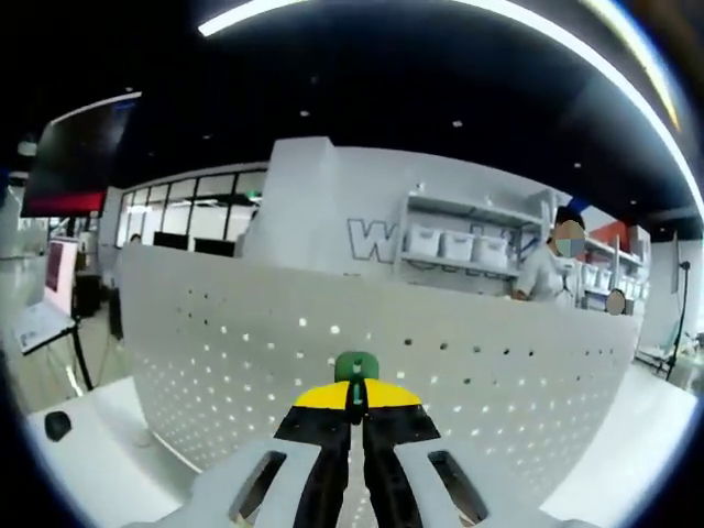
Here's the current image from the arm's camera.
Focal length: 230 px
- Given the pegboard seen at (440, 363) and the spot at pixel (393, 430), return the one closer to the camera.
- The spot at pixel (393, 430) is closer.
- Tell me how far it is between the pegboard seen at (440, 363) and the green hook seen at (355, 366).
- I get 6.7 cm.
- Can you tell how far the spot at pixel (304, 244) is from the camera?
- The spot at pixel (304, 244) sits about 257.6 cm away.
- Find the distance between the green hook seen at (355, 366) and the camera.
- Maybe 12.2 cm.
- Work out how far the spot at pixel (501, 392) is from the camera's viewpoint.
- It's roughly 14.1 cm from the lens.
